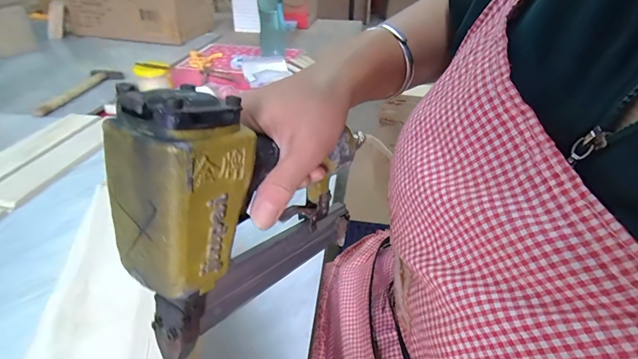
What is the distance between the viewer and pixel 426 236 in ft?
0.63

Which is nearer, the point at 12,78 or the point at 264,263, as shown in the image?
the point at 264,263

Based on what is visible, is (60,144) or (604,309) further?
(60,144)

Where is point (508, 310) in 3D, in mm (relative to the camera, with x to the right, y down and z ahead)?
(73, 51, 141)

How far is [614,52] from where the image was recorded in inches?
5.18

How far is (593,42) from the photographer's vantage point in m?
0.14

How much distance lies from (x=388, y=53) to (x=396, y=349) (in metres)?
0.25

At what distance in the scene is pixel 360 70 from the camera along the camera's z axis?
0.862 feet

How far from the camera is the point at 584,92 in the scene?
14.0cm

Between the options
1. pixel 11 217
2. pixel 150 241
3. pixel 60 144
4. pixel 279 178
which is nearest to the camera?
pixel 150 241

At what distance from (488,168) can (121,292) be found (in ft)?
0.96

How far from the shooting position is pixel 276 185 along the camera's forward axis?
0.23 m

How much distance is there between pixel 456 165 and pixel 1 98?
3.130 ft

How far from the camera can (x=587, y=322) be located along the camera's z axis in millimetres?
119

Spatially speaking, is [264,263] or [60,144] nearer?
[264,263]

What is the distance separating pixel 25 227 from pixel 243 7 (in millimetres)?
1223

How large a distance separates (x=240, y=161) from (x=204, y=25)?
55.20 inches

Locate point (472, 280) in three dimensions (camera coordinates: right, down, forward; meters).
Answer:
(0.068, 0.044, 0.160)

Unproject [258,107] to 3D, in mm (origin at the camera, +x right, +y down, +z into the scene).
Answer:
(-39, -47, 236)

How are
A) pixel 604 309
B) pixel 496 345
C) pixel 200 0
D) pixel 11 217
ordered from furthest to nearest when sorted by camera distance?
pixel 200 0, pixel 11 217, pixel 496 345, pixel 604 309

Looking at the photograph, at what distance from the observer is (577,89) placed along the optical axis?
0.466 ft

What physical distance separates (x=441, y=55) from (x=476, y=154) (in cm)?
17.9

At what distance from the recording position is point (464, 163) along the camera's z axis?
0.18 meters
